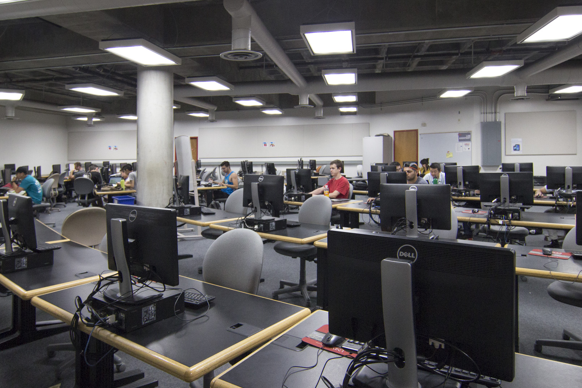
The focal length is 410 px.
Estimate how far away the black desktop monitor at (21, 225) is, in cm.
252.3
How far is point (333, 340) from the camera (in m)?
1.490
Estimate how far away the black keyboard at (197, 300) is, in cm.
190.1
